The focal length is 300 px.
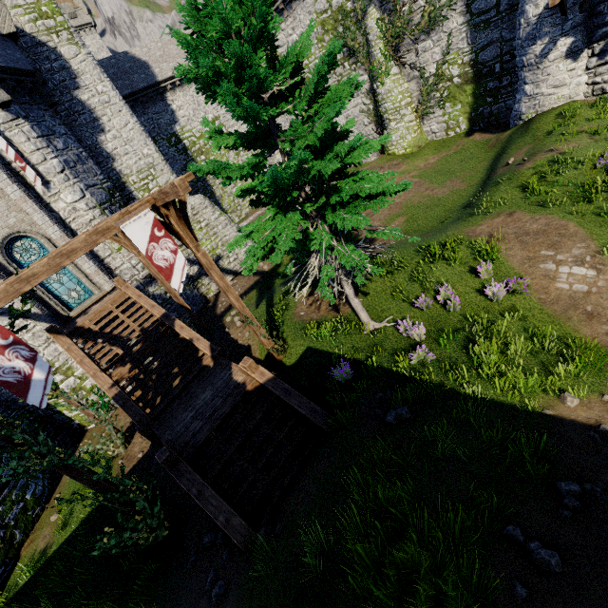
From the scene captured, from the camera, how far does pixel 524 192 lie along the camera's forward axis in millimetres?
12438

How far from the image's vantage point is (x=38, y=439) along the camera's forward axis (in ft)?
21.8

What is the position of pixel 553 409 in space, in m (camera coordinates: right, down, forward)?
(5.14, 2.18, 6.27)

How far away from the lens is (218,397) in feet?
29.8

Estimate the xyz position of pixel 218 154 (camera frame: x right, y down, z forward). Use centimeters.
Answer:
(-860, -1514, 3077)

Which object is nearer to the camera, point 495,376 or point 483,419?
point 483,419

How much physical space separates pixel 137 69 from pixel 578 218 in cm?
3173

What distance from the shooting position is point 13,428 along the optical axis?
6348 mm

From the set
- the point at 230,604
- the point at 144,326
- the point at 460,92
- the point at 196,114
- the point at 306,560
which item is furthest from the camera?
the point at 196,114

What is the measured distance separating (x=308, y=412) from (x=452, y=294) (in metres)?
6.16

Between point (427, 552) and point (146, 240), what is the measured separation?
26.6ft

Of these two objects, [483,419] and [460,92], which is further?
[460,92]

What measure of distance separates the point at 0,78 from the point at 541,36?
24107mm

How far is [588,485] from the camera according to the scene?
16.2 ft

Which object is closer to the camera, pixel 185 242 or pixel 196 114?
pixel 185 242

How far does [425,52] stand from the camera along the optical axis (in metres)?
20.5

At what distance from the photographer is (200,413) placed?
8914 millimetres

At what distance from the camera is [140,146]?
18.8 metres

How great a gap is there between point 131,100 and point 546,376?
1276 inches

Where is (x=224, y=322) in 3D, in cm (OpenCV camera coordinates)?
(-414, 97, 1588)

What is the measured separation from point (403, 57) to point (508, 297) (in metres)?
20.6

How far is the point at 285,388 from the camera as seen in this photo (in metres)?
8.42

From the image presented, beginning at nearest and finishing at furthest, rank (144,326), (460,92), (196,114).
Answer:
(144,326)
(460,92)
(196,114)
